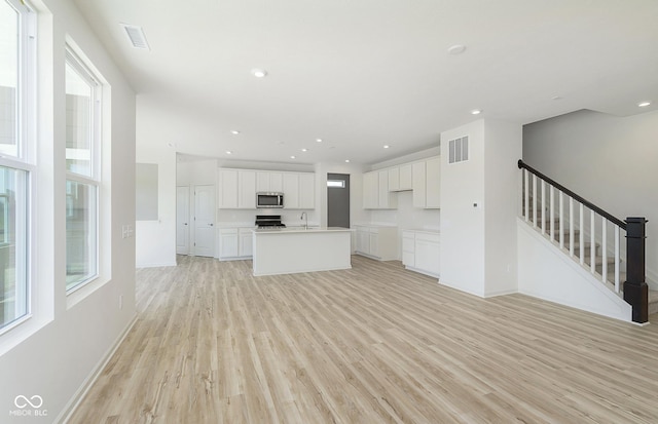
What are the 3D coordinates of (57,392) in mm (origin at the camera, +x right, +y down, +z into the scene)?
(-1631, 1085, 1696)

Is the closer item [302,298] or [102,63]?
[102,63]

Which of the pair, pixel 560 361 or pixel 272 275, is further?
pixel 272 275

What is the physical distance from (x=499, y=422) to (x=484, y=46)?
2.81 metres

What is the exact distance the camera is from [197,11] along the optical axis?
6.58 feet

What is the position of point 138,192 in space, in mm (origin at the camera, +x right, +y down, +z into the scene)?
(-4484, -459, 6648)

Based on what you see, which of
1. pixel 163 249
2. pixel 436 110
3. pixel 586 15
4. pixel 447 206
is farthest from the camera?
pixel 163 249

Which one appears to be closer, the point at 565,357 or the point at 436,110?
the point at 565,357

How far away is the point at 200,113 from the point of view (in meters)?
4.16

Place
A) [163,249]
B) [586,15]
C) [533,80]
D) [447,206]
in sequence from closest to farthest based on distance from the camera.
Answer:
1. [586,15]
2. [533,80]
3. [447,206]
4. [163,249]

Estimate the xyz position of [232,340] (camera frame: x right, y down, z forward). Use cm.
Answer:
(-98, 131, 288)

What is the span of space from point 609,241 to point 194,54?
20.4 ft

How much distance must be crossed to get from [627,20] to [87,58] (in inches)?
160

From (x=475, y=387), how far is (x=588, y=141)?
483 cm

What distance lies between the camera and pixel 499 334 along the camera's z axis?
3.04 meters

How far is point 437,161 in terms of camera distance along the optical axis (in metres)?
5.76

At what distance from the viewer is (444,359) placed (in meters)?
2.49

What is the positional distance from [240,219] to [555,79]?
728 cm

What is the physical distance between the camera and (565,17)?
6.77 ft

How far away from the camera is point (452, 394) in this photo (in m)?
2.02

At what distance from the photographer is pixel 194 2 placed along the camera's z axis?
1917mm

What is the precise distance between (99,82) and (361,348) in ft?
11.4

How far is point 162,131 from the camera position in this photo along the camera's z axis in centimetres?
517
